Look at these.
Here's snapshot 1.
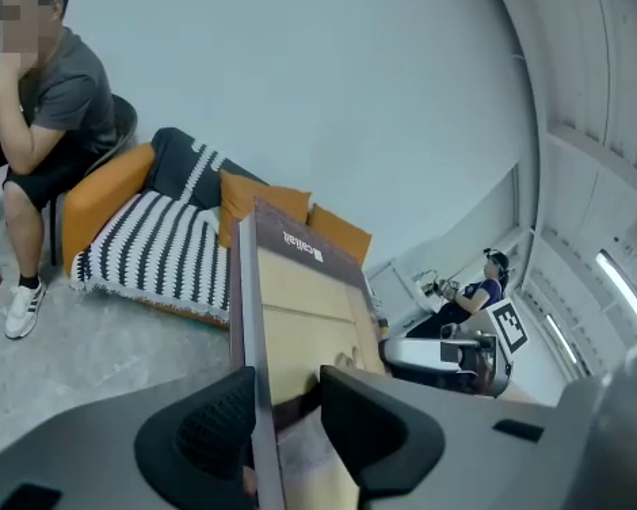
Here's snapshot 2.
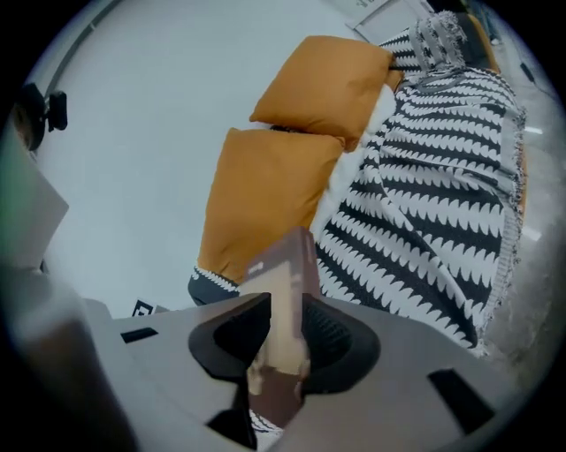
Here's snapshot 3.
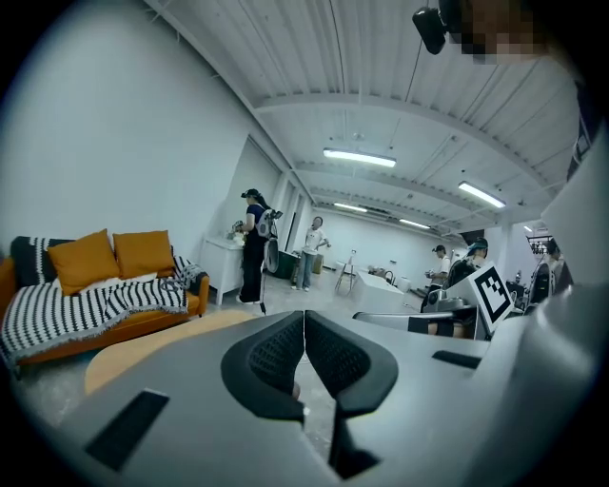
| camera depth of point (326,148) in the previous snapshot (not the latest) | 31.6 cm |
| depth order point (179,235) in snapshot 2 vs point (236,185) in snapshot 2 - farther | point (179,235) in snapshot 2 |
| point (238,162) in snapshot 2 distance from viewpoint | 36.6 cm |
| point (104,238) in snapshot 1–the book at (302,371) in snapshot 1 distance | 82.4 cm |
